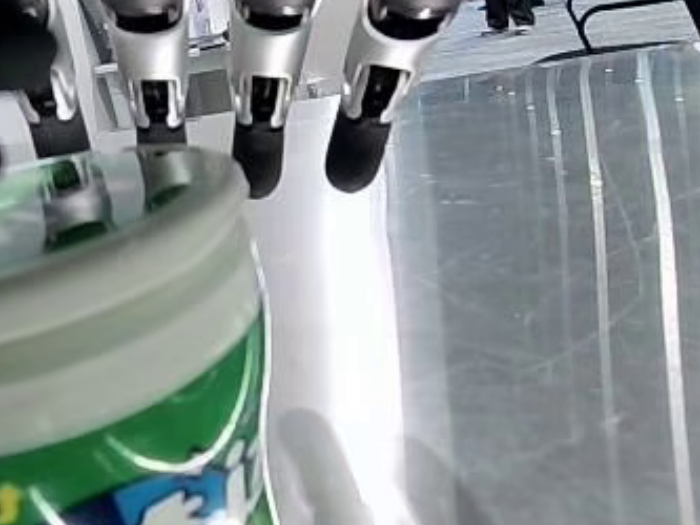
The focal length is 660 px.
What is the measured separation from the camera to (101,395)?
0.07m

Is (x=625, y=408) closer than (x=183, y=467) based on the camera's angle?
No

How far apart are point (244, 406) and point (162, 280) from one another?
2.6 cm

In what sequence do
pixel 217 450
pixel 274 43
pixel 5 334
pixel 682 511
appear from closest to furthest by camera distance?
pixel 5 334 → pixel 217 450 → pixel 274 43 → pixel 682 511

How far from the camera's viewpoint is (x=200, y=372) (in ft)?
0.28

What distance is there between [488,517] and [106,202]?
17.7 cm

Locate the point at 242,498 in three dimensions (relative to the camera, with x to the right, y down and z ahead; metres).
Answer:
(-0.016, 0.035, 0.097)

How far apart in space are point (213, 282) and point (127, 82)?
0.09 meters

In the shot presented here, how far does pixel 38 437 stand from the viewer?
0.239ft

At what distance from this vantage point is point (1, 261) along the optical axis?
0.08 metres

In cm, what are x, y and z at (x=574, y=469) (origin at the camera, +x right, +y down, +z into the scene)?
(7.1, 6.8, 23.5)

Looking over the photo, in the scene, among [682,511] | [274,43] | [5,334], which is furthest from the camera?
[682,511]

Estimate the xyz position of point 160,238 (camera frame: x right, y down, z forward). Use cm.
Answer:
(-2.2, -0.3, 7.7)

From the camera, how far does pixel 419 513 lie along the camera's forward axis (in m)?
0.23

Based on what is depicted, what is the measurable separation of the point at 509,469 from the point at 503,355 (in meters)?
0.05

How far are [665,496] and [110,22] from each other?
8.28 inches

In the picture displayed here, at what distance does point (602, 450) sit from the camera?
239 millimetres

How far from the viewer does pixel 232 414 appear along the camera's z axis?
0.298 feet

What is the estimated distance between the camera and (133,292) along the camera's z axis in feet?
0.24

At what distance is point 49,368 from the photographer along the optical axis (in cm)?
7.0

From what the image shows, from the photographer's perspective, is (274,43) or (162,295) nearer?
(162,295)

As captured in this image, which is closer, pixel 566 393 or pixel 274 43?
pixel 274 43
